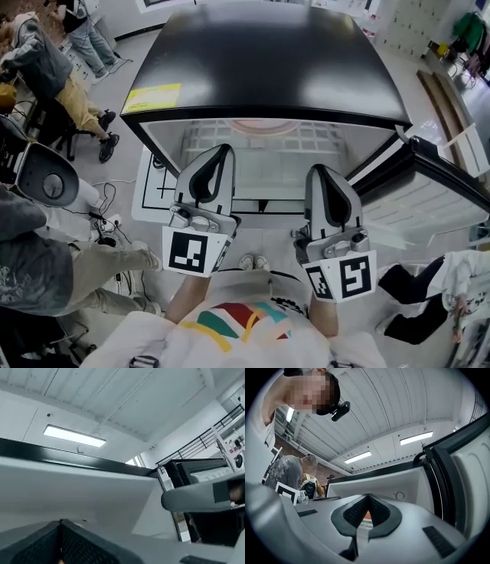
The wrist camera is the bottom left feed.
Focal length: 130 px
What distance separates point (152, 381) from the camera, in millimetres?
2121
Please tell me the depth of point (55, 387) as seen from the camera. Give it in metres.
1.475
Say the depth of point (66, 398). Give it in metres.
1.708
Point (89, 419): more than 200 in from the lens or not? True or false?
false
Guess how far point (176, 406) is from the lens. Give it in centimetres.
298.6
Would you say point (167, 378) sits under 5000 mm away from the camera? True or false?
true
